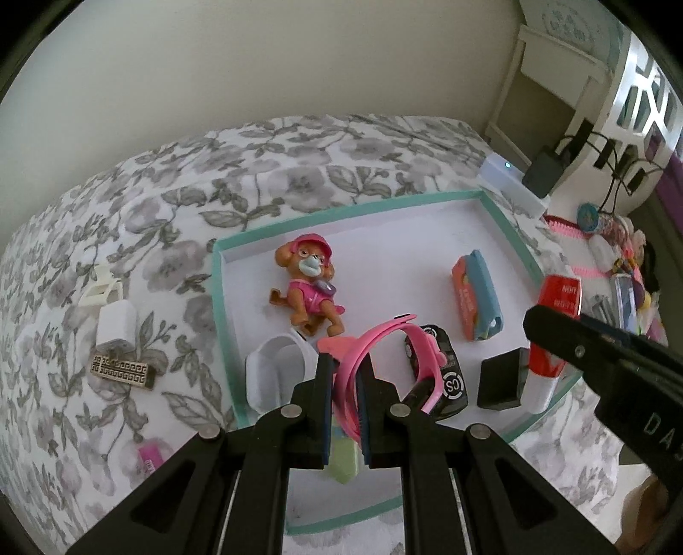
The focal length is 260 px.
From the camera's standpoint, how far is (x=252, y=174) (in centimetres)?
26.8

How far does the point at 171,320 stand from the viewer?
200 millimetres

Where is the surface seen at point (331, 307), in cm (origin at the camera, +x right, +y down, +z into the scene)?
(-0.7, 1.0, 18.8)

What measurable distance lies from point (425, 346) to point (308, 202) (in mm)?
204

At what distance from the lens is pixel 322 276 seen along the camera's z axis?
0.200m

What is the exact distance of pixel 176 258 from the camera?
22.9 cm

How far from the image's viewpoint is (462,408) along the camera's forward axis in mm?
155

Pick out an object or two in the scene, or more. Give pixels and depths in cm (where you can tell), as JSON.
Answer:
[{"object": "pink watch", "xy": [376, 359]}, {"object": "tray", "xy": [220, 299], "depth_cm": 18.8}]

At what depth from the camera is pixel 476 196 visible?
25.8 cm

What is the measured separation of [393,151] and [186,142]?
341 millimetres

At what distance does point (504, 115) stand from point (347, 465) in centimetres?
65.7

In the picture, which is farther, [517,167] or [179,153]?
[517,167]

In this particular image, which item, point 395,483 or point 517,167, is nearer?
point 395,483

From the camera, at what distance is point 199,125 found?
351 millimetres

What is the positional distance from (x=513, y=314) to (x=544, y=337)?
14.3 cm

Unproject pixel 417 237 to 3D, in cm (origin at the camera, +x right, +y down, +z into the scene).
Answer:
(7.6, -5.6, 24.8)

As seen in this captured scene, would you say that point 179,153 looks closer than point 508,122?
Yes

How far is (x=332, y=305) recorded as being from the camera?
189mm
